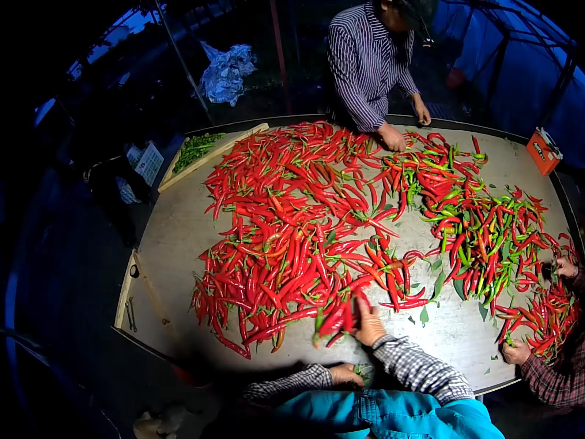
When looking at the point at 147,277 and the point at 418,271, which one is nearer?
the point at 418,271

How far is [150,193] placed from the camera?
6.420 ft

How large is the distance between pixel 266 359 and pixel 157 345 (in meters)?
0.459

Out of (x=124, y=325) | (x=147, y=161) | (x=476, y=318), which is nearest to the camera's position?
(x=476, y=318)

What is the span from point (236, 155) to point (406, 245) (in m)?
0.805

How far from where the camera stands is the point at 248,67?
133.39 inches

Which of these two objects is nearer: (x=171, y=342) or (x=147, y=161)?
(x=171, y=342)

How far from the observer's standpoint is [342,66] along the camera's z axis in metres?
0.620

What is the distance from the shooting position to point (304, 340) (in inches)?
23.27

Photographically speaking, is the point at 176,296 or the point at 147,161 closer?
the point at 176,296

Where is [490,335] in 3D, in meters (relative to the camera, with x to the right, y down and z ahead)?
(0.609, 0.368, 0.425)

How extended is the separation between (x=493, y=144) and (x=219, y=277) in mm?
1371

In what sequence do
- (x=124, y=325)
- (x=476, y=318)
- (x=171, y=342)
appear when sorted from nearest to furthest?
(x=476, y=318) → (x=171, y=342) → (x=124, y=325)

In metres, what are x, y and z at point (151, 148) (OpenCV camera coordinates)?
(-1.537, -0.752, 1.993)

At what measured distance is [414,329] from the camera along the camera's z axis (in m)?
0.526

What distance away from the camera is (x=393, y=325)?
554mm

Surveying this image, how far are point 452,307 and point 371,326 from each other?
0.954 ft

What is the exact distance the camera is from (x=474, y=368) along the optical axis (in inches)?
15.36

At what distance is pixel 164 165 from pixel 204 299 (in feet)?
6.737

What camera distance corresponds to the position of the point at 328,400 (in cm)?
25.5

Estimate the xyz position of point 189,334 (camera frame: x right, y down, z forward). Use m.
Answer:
(-0.365, 0.392, 0.649)

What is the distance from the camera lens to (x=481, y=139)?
774 millimetres

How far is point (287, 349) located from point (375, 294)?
31.0cm
